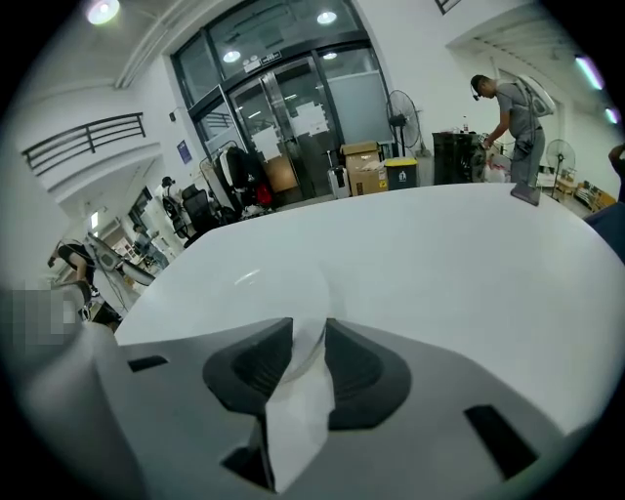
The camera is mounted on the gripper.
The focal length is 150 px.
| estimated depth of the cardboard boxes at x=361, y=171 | 68in |
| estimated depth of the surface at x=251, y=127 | 83in |
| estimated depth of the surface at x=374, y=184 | 68in |
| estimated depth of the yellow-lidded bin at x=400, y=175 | 61in |
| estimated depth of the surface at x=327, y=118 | 76in |
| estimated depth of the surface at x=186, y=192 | 71in |
